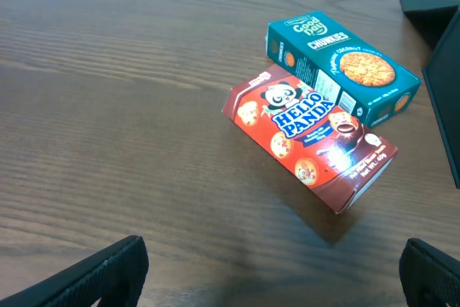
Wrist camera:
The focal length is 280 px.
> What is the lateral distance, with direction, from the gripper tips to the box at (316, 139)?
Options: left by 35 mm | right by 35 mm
right by 35 mm
